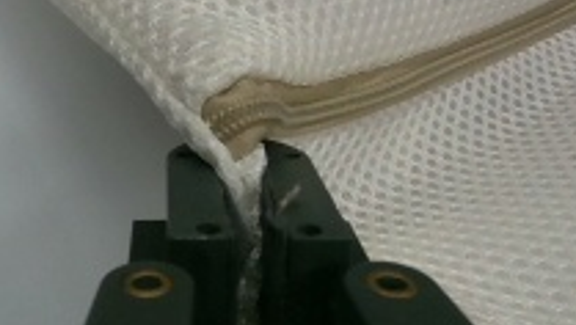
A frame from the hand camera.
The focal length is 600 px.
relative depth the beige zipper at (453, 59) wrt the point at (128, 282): 12.1 cm
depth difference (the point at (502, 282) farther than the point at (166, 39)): 2.1 cm
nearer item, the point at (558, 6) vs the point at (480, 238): the point at (480, 238)
